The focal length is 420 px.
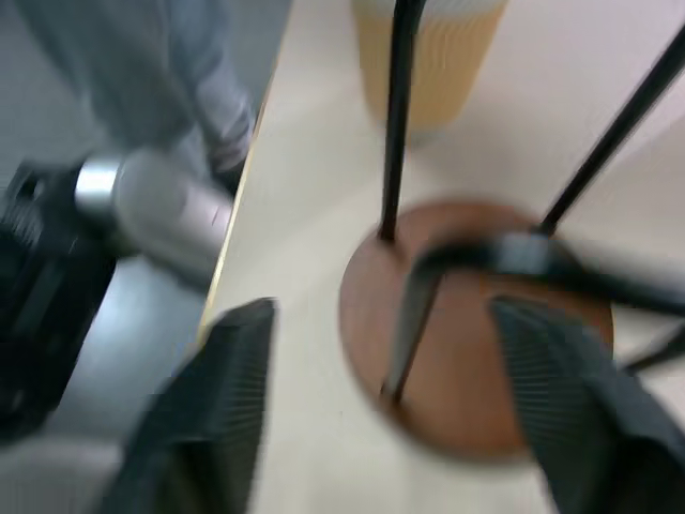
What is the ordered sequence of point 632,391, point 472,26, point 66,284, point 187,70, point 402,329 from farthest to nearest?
point 187,70 > point 66,284 > point 472,26 > point 402,329 > point 632,391

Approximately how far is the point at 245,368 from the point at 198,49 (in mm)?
873

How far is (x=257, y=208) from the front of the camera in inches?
8.04

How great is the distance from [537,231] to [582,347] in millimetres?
120

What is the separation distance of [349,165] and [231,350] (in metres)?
0.15

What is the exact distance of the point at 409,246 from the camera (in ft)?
0.60

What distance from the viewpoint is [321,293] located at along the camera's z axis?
0.598 ft

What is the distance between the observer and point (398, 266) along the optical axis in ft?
0.59

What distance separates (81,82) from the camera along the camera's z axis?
0.67 metres

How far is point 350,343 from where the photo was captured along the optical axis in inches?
6.62

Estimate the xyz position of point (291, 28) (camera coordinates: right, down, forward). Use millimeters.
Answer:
(-29, -145, 266)

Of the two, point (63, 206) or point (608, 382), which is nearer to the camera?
point (608, 382)

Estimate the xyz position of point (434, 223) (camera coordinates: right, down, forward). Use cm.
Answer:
(4.3, -1.5, 18.9)

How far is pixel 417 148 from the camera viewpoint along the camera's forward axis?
8.46 inches

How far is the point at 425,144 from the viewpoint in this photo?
215 millimetres

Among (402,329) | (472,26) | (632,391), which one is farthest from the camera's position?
(472,26)

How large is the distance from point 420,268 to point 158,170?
0.34m

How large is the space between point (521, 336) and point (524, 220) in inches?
4.44

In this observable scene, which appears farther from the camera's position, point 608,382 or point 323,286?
point 323,286

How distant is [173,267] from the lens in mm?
392

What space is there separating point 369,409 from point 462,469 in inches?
1.50

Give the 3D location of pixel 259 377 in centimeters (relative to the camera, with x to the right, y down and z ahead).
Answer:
(-1.5, 2.3, 8.3)

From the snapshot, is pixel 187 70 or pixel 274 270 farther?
pixel 187 70
